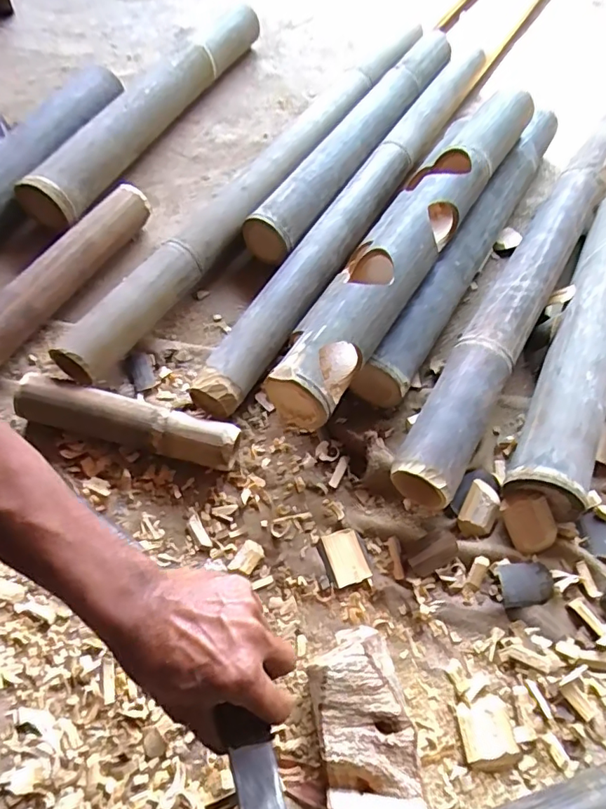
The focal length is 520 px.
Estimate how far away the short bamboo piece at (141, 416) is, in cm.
56.9
